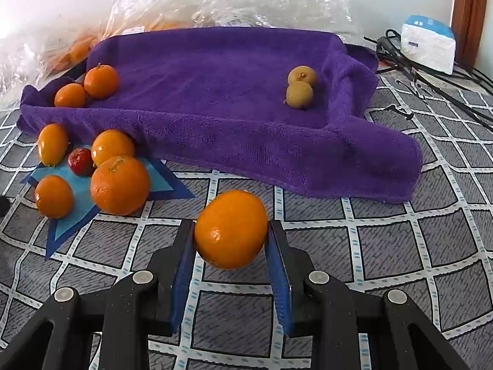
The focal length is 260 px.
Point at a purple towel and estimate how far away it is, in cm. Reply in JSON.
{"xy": [200, 97], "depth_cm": 25.0}
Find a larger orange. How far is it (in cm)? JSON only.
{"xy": [231, 228], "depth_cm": 10.2}
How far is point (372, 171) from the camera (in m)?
0.14
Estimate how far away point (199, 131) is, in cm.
16.9
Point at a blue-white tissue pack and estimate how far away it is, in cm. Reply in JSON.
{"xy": [429, 43], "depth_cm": 27.0}
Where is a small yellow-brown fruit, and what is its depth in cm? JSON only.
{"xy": [300, 93], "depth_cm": 21.0}
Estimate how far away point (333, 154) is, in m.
0.15
